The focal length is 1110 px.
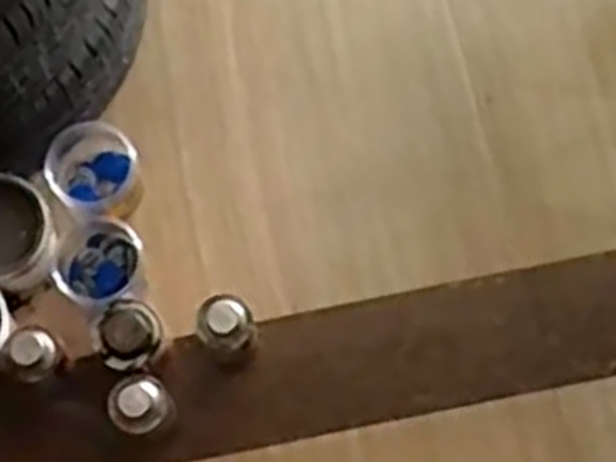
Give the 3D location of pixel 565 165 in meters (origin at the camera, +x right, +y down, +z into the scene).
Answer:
(0.337, -0.086, 1.463)

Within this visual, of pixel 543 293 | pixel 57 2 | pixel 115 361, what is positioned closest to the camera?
pixel 57 2

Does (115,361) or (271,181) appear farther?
(271,181)

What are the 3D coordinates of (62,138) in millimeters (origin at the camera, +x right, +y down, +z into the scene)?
(-295, -111, 1320)

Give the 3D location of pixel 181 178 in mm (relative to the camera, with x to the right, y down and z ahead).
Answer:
(-165, -68, 1439)

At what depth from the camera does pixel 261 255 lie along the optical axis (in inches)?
55.77

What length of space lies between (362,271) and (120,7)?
44.3 centimetres

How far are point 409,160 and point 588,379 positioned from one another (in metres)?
0.35

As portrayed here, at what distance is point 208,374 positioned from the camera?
1376mm

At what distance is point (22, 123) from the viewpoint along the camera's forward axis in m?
1.23

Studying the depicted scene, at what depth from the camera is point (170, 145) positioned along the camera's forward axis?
1.45m

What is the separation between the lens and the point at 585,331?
137.1 centimetres

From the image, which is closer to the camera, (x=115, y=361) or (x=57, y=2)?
(x=57, y=2)

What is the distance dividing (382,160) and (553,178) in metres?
0.23

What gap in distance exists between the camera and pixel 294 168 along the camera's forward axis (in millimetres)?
1443

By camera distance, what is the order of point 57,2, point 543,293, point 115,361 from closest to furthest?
1. point 57,2
2. point 115,361
3. point 543,293

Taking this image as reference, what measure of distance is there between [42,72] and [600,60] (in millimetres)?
765

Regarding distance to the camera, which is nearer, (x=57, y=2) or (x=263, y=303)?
(x=57, y=2)

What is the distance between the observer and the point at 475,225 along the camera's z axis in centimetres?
141.7

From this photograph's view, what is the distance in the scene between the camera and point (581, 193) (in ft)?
4.75

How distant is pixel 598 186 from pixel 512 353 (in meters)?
0.26

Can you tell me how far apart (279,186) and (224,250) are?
109 millimetres

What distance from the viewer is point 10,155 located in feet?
4.20
